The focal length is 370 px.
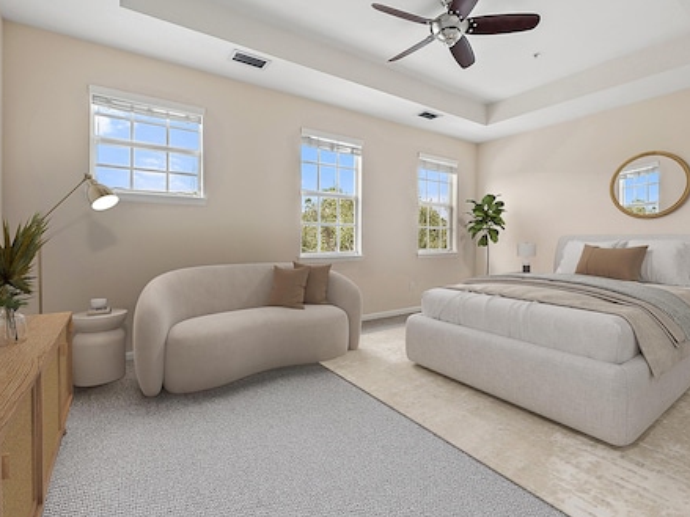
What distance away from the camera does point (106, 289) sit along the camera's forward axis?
11.0 feet

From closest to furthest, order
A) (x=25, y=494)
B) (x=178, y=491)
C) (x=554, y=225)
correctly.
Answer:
(x=25, y=494)
(x=178, y=491)
(x=554, y=225)

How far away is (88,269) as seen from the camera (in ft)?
10.8

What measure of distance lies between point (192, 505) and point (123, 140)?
3007 mm

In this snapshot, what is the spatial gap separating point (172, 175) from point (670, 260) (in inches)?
187

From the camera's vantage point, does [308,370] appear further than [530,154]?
No

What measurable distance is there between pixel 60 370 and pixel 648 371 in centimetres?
306

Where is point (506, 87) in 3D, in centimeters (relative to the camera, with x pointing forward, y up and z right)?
(444, 214, 203)

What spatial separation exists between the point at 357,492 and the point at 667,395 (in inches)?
74.6

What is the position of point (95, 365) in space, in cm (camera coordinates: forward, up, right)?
(269, -71, -167)

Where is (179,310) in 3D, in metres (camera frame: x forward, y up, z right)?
(3.01, -0.39, -1.26)

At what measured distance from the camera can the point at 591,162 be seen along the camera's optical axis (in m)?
4.49

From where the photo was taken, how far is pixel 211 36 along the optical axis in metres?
3.04

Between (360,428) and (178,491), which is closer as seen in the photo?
(178,491)

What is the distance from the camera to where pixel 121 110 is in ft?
11.1

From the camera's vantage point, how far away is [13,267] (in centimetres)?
166

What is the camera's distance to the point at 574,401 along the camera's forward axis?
6.44ft

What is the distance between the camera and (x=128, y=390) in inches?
109

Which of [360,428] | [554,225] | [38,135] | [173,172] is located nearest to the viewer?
[360,428]

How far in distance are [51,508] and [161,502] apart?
16.3 inches

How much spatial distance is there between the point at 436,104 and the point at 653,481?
4.12 metres

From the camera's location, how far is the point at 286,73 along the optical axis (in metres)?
3.66
